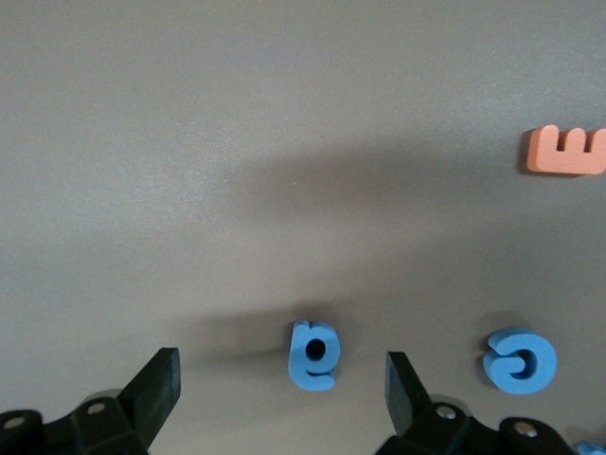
### does the spot at pixel (68, 175) sit further than 3 inches away from the lens
Yes or no?
yes

### Estimate how far the spot at pixel (211, 183) lies from the spot at pixel (135, 231) in the physical scene.
approx. 1.7 inches

### If I'm looking through this camera, how far away is the spot at pixel (381, 440)?
approx. 7.5 inches

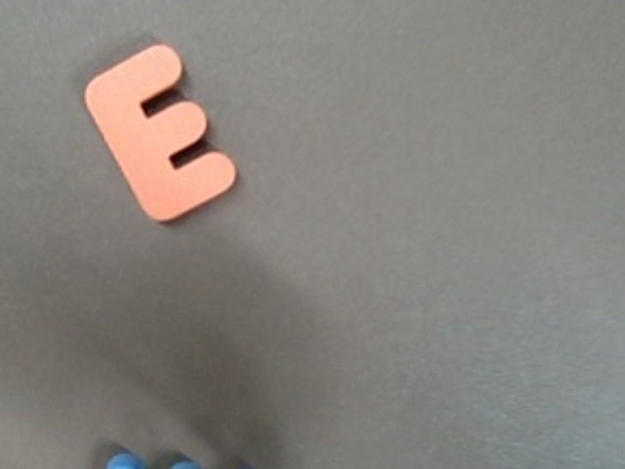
### does the spot at pixel (48, 94) sit further than 3 inches away from the lens
Yes or no?
yes

### Estimate how far the spot at pixel (435, 368) lies from the spot at pixel (428, 5) in the physical scene.
approx. 3.0 inches

### If I'm looking through this camera, how far away is the spot at pixel (59, 100)?
approx. 6.7 inches

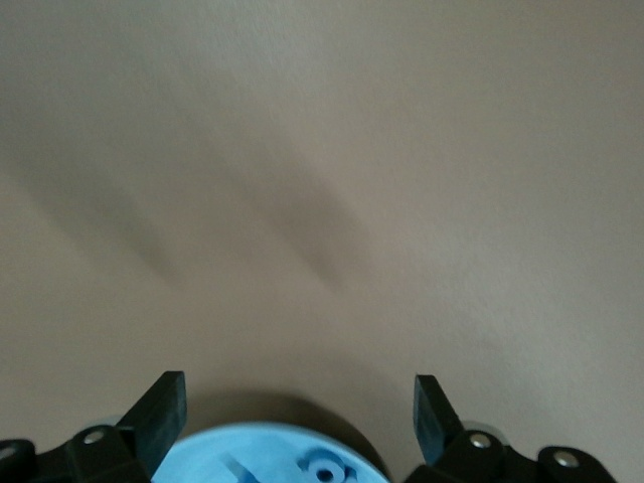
### does the spot at pixel (285, 321) sit further than 4.5 inches away from the lens
Yes or no?
yes

### Estimate how far the spot at pixel (297, 236) lies from the spot at pixel (114, 421) in the physical scene.
approx. 6.8 inches

### If I'm looking through this camera, how far away is the spot at pixel (71, 288)?
approx. 9.3 inches

